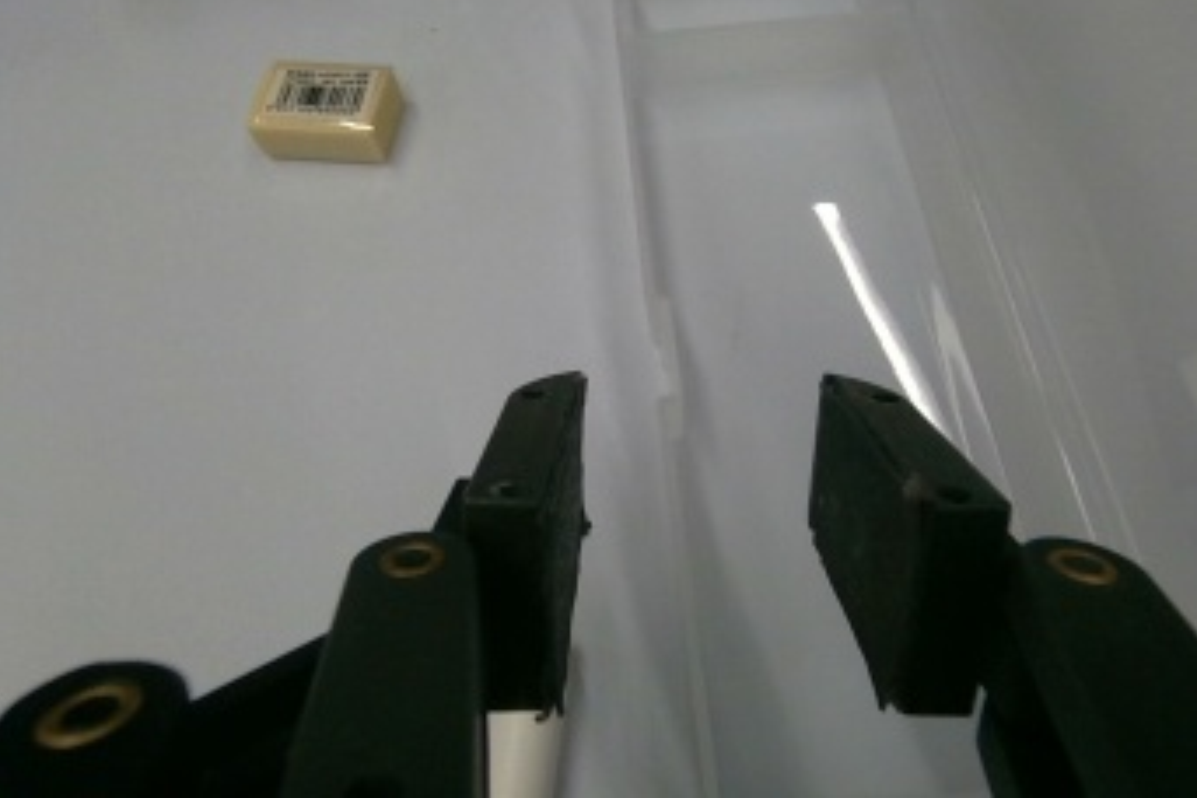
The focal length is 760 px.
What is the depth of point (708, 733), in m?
0.132
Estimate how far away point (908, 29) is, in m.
0.200
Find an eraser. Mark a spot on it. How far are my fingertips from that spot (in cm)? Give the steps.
Where the fingertips would meet: pixel (685, 436), depth ≈ 11.2 cm
Eraser: pixel (323, 110), depth ≈ 18.4 cm
Ahead = object depth - fingertip depth = 18.4 - 11.2 = 7.2 cm
Right of the fingertips ≈ -8.2 cm
Down from the fingertips ≈ -7.4 cm
Distance = √(ahead² + right² + down²) = √(7.2² + (-8.2)² + (-7.4)²) = 13.2 cm
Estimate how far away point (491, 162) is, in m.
0.189
